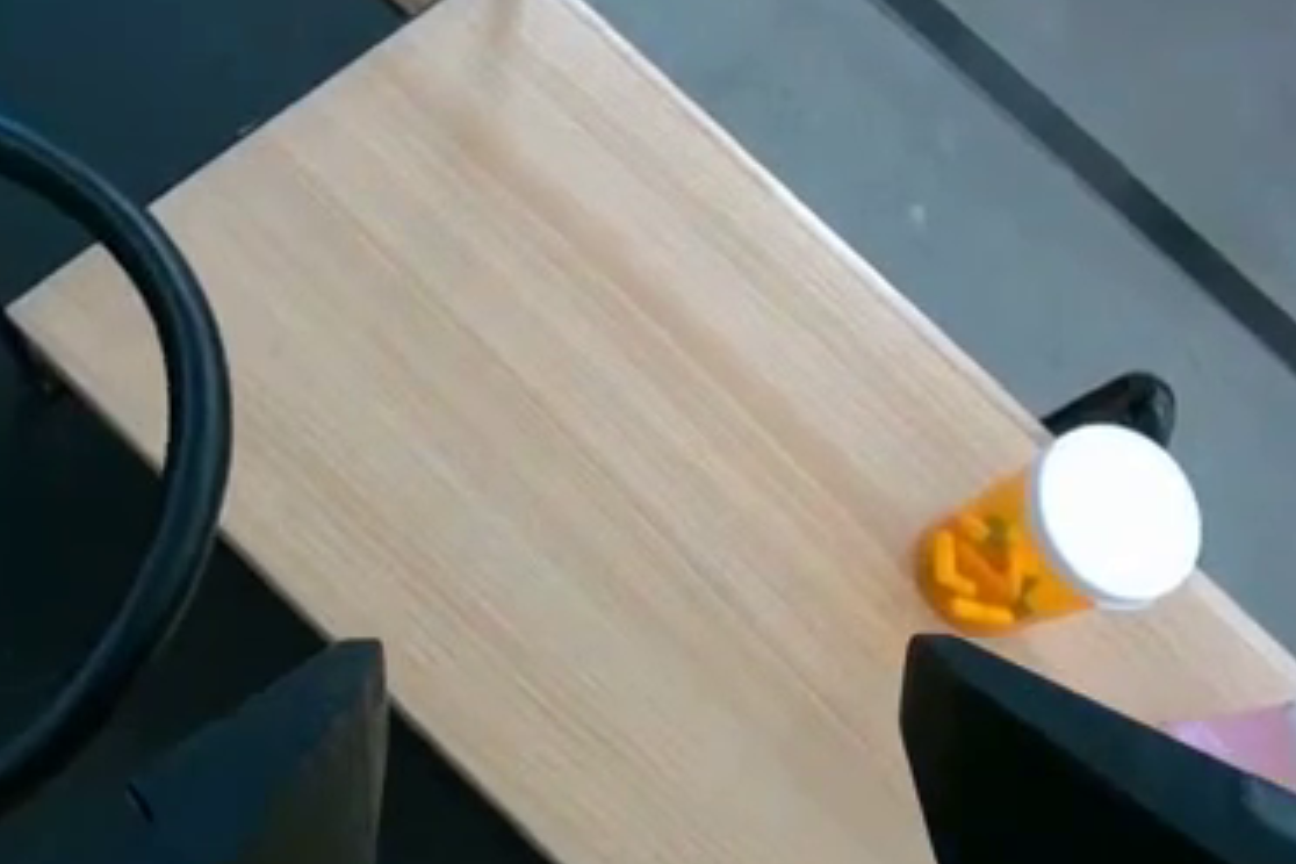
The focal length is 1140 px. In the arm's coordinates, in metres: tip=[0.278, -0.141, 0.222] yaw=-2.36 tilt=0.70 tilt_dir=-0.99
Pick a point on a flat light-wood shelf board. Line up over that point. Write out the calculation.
Flat light-wood shelf board: at (607, 405)
Where the gripper would land: (463, 829)
Error right in the picture ~ 0.033 m
Error up in the picture ~ 0.116 m
Picture right, in the arm's axes = (cos(yaw), sin(yaw)) = (cos(-2.36), sin(-2.36)) = (-0.710, -0.704)
Picture up, in the arm's axes = (-sin(yaw), cos(yaw)) = (0.704, -0.710)
Move = error right * picture right + error up * picture up = 0.033 * (-0.710, -0.704) + 0.116 * (0.704, -0.710) = (0.058, -0.106) m
New position = tip + move = (0.278, -0.141) + (0.058, -0.106) = (0.336, -0.247) m
Distance to move = sqrt(0.058**2 + (-0.106)**2) = 0.121 m
Lined up already (within 0.02 m)? 0.121 >= 0.02, so no
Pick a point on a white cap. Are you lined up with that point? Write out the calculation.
White cap: at (1060, 541)
Where the gripper would land: (463, 829)
Error right in the picture ~ 0.131 m
Error up in the picture ~ 0.063 m
Picture right, in the arm's axes = (cos(yaw), sin(yaw)) = (cos(-2.36), sin(-2.36)) = (-0.710, -0.704)
Picture up, in the arm's axes = (-sin(yaw), cos(yaw)) = (0.704, -0.710)
Move = error right * picture right + error up * picture up = 0.131 * (-0.710, -0.704) + 0.063 * (0.704, -0.710) = (-0.049, -0.137) m
New position = tip + move = (0.278, -0.141) + (-0.049, -0.137) = (0.229, -0.278) m
Distance to move = sqrt((-0.049)**2 + (-0.137)**2) = 0.145 m
Lined up (within 0.02 m)? 0.145 >= 0.02, so no
